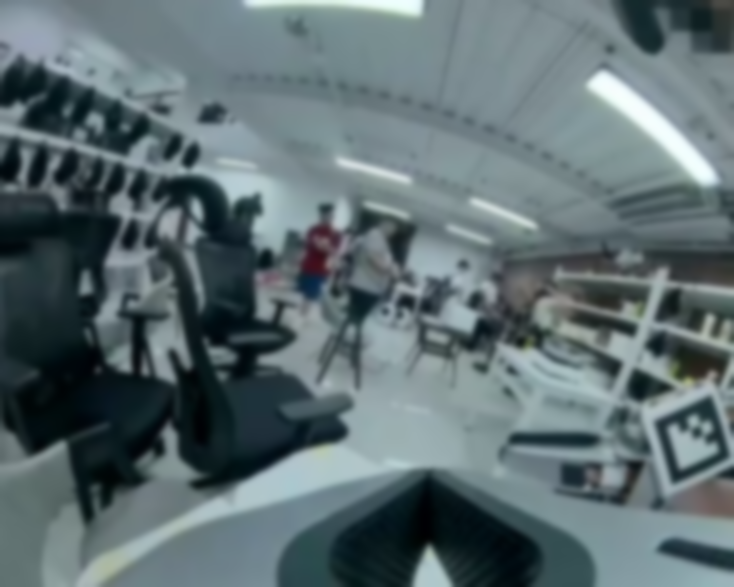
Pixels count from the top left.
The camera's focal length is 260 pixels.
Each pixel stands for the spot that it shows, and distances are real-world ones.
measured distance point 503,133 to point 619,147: 4.0 ft.
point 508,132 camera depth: 8.0 ft.
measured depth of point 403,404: 7.1 ft.
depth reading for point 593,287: 9.5 ft.
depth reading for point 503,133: 8.2 ft.
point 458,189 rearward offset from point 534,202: 2.6 ft.
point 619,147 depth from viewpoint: 5.4 ft.
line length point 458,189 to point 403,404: 13.2 ft.
